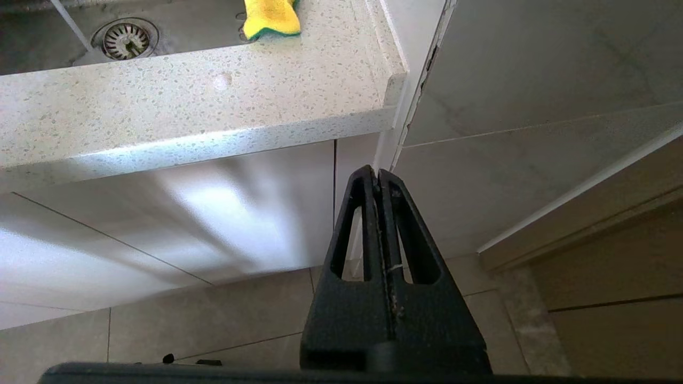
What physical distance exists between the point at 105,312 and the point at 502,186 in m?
1.255

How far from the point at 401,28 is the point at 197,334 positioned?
1140mm

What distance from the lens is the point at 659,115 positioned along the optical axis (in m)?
0.457

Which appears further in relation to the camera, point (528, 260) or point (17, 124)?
point (528, 260)

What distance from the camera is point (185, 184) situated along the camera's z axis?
0.421 metres

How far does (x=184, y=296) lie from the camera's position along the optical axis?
115.5 cm

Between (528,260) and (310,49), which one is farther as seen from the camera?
(528,260)

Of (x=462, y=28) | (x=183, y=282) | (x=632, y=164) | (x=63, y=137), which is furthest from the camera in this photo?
(x=183, y=282)

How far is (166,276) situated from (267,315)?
0.394 metres

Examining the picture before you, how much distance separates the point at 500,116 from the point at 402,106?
11.8 cm

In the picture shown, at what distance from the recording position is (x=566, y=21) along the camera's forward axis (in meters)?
0.244

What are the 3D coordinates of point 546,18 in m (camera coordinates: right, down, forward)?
(0.149, -0.126, 0.238)

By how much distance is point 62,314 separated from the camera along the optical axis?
1.106 m

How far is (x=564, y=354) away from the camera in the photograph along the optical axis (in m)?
1.131

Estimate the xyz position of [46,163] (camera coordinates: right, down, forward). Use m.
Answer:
(-0.259, -0.029, 0.304)

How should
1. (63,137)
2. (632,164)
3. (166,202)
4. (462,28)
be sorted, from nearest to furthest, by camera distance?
(462,28), (63,137), (166,202), (632,164)

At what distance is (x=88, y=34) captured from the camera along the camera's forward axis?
0.667 meters

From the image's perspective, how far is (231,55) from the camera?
34.2 cm

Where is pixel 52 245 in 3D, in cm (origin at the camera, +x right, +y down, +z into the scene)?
(-44.1, 7.6, 52.7)

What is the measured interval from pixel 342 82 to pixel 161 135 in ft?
0.572

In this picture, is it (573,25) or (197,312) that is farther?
(197,312)

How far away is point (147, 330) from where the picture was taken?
1118mm

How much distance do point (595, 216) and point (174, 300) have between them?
4.042ft
